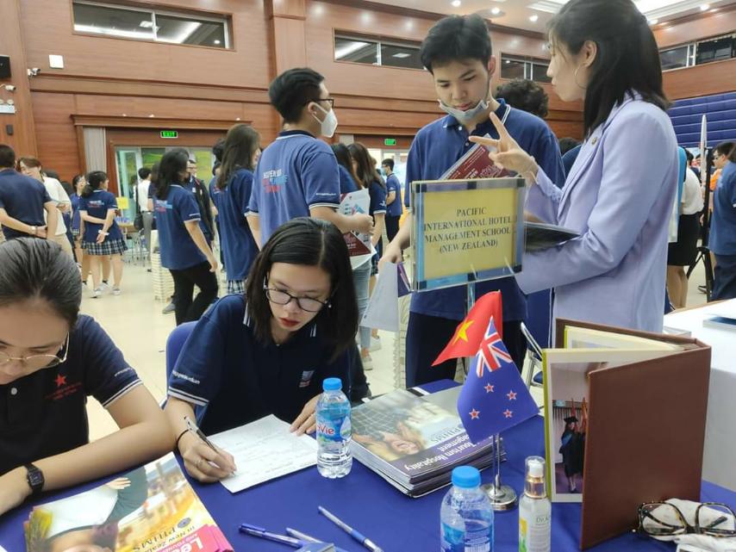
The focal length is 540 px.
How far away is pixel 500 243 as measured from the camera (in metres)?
0.94

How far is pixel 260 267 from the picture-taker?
1.17m

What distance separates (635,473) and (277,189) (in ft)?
5.49

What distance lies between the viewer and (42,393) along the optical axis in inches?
41.0

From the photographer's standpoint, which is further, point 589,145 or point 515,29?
point 515,29

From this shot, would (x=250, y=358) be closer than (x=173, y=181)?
Yes

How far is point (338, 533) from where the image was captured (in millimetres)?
755

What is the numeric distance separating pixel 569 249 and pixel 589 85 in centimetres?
36

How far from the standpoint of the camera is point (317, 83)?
206 centimetres

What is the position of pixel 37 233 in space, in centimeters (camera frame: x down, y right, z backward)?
(-34, -265, -429)

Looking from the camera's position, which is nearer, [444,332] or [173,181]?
[444,332]

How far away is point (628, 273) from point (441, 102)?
29.6 inches

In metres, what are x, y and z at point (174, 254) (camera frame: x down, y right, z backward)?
(-0.14, -1.25, -3.46)

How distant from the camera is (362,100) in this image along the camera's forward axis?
32.0 feet

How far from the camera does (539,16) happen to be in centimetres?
1077

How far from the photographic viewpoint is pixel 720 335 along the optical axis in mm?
1490

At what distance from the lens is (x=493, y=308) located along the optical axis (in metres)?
0.81

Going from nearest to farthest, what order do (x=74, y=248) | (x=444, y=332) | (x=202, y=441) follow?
(x=202, y=441) → (x=444, y=332) → (x=74, y=248)

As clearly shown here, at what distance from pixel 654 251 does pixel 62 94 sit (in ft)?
27.2

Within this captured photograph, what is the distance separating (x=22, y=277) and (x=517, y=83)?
2104mm

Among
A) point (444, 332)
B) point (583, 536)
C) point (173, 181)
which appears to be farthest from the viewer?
point (173, 181)

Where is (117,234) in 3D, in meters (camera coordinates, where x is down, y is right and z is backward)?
(-0.46, -2.77, -5.93)

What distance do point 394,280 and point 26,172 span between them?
514 centimetres
